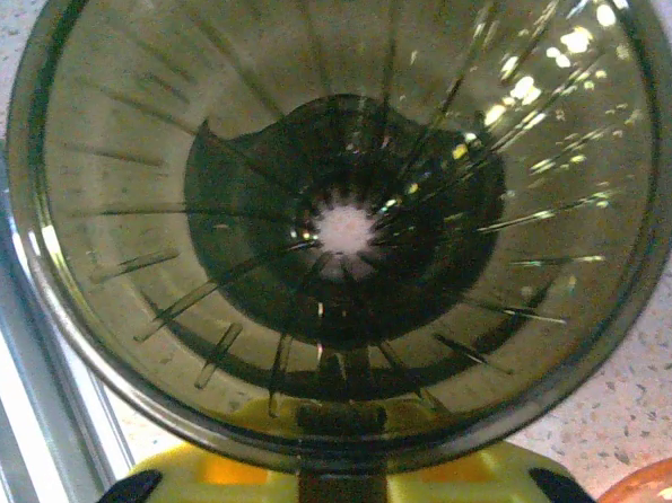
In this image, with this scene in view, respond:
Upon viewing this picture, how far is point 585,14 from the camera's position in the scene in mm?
73

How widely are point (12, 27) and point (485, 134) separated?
0.649ft

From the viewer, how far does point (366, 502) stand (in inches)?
2.37

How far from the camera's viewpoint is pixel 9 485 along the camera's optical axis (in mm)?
146

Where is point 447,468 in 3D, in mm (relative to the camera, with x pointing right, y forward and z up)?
(17, 66, -33)

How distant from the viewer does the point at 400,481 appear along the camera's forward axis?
2.34 inches

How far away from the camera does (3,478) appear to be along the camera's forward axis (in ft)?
0.482

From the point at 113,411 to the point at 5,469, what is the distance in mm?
42

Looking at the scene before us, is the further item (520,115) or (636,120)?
(520,115)

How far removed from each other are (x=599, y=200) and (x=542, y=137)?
21 millimetres

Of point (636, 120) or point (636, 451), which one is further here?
point (636, 451)

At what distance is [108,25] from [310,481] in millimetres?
82

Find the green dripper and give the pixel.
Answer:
[346,226]

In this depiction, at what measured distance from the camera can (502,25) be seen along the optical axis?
0.279 feet

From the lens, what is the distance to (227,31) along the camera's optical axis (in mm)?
96

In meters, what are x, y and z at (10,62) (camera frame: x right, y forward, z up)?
(-0.133, 0.180, 0.077)

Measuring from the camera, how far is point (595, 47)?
7.3 cm

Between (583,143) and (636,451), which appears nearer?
(583,143)
